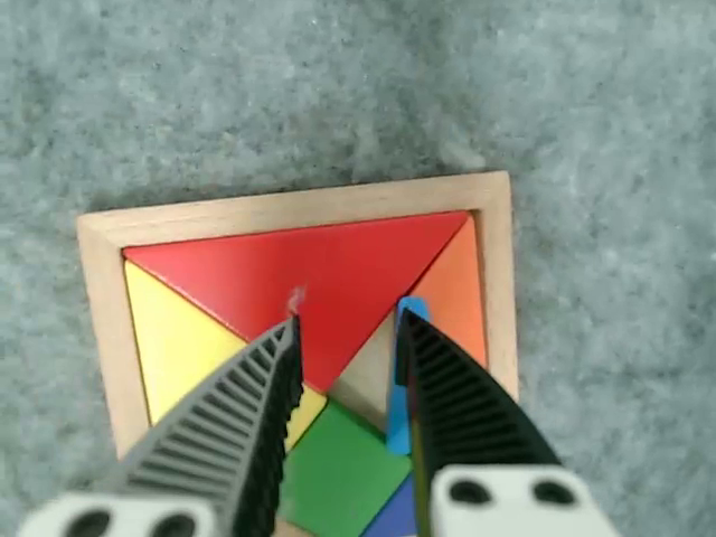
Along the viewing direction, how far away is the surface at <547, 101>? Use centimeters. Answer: 16.3 centimeters, roughly.
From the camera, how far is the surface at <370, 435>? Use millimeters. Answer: I'd say 157 millimeters.
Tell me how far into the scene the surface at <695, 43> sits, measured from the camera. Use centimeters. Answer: I'd estimate 17.1 centimeters.
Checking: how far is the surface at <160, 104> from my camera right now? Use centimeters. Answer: The camera is 14.2 centimeters from the surface at <160, 104>.
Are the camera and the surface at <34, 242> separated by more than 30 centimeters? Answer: No.
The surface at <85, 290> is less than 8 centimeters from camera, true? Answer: No.
